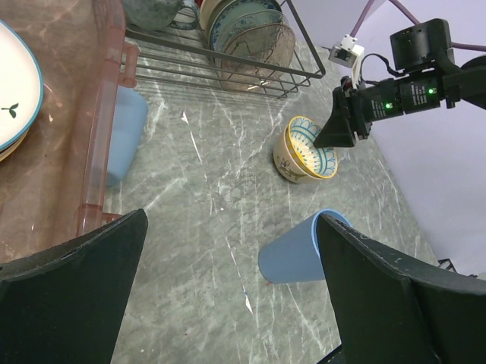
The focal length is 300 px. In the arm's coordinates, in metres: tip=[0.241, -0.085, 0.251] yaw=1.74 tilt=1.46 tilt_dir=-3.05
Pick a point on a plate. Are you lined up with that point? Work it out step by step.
Plate: at (20, 83)
Where the gripper would land, going straight down: (118, 296)
Gap right in the picture: about -0.155 m
Gap up in the picture: about 0.186 m
Picture right, in the arm's axes = (cos(yaw), sin(yaw)) = (cos(1.74), sin(1.74)) = (-0.168, 0.986)
Picture up, in the arm's axes = (-sin(yaw), cos(yaw)) = (-0.986, -0.168)
Move = gap right * picture right + gap up * picture up = -0.155 * (-0.168, 0.986) + 0.186 * (-0.986, -0.168) = (-0.157, -0.184) m
New position = tip + move = (0.241, -0.085) + (-0.157, -0.184) = (0.084, -0.269) m
Distance to move = sqrt((-0.157)^2 + (-0.184)^2) = 0.242 m
Lined up (within 0.02 m)? 0.242 >= 0.02, so no
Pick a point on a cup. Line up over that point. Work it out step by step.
Cup: at (150, 15)
Where the gripper would land, going straight down: (118, 296)
Gap right in the picture: about -0.058 m, after correcting for the viewing angle (in raw pixels, the point is right of the landing spot)
Gap up in the picture: about 0.387 m
Picture right, in the arm's axes = (cos(yaw), sin(yaw)) = (cos(1.74), sin(1.74)) = (-0.168, 0.986)
Picture up, in the arm's axes = (-sin(yaw), cos(yaw)) = (-0.986, -0.168)
Move = gap right * picture right + gap up * picture up = -0.058 * (-0.168, 0.986) + 0.387 * (-0.986, -0.168) = (-0.372, -0.122) m
New position = tip + move = (0.241, -0.085) + (-0.372, -0.122) = (-0.131, -0.207) m
Distance to move = sqrt((-0.372)^2 + (-0.122)^2) = 0.391 m
Lined up to begin with (within 0.02 m)? 0.391 >= 0.02, so no
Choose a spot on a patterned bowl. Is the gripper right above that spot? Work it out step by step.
Patterned bowl: at (317, 162)
Where the gripper would land, going straight down: (118, 296)
Gap right in the picture: about 0.297 m
Gap up in the picture: about 0.271 m
Picture right, in the arm's axes = (cos(yaw), sin(yaw)) = (cos(1.74), sin(1.74)) = (-0.168, 0.986)
Picture up, in the arm's axes = (-sin(yaw), cos(yaw)) = (-0.986, -0.168)
Move = gap right * picture right + gap up * picture up = 0.297 * (-0.168, 0.986) + 0.271 * (-0.986, -0.168) = (-0.317, 0.247) m
New position = tip + move = (0.241, -0.085) + (-0.317, 0.247) = (-0.076, 0.162) m
Distance to move = sqrt((-0.317)^2 + 0.247^2) = 0.402 m
Lined up (within 0.02 m)? 0.402 >= 0.02, so no
